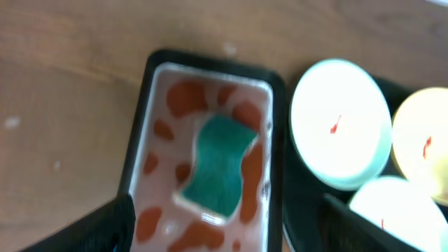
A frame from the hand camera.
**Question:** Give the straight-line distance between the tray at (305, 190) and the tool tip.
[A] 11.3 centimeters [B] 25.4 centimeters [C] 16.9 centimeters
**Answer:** B

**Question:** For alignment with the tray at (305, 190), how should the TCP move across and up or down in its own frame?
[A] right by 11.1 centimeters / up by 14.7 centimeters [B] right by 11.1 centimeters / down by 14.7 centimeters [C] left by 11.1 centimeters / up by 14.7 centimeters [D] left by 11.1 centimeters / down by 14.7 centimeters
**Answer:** B

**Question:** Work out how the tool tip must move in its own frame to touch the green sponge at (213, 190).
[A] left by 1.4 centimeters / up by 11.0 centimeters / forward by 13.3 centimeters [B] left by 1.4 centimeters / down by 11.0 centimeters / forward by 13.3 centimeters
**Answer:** B

